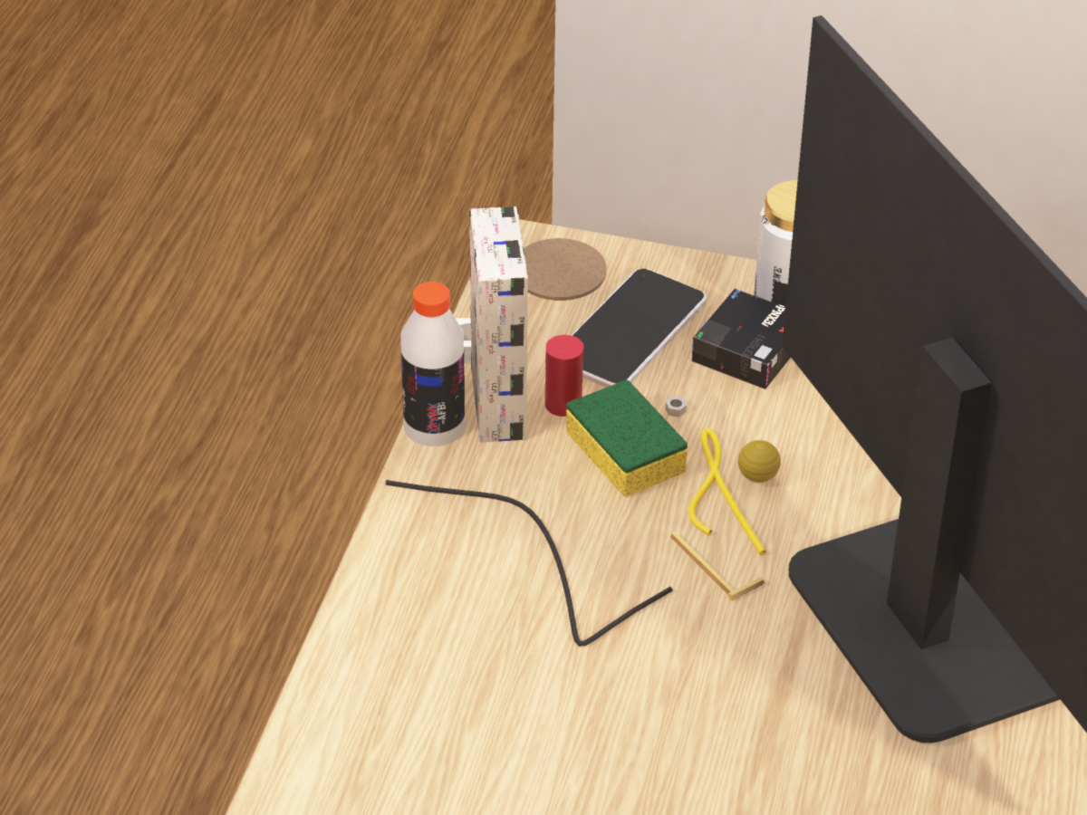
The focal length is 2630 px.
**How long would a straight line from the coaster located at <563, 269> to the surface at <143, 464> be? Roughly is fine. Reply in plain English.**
Straight-line distance, the coaster located at <563, 269> to the surface at <143, 464>: 1.3m.

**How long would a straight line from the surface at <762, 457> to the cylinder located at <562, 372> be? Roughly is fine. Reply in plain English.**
Straight-line distance, the surface at <762, 457> to the cylinder located at <562, 372>: 0.2m.

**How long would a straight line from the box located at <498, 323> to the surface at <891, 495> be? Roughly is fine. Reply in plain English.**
Straight-line distance, the box located at <498, 323> to the surface at <891, 495>: 0.4m.

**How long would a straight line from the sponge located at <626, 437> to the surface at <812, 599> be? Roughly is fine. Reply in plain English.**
Straight-line distance, the sponge located at <626, 437> to the surface at <812, 599>: 0.2m.

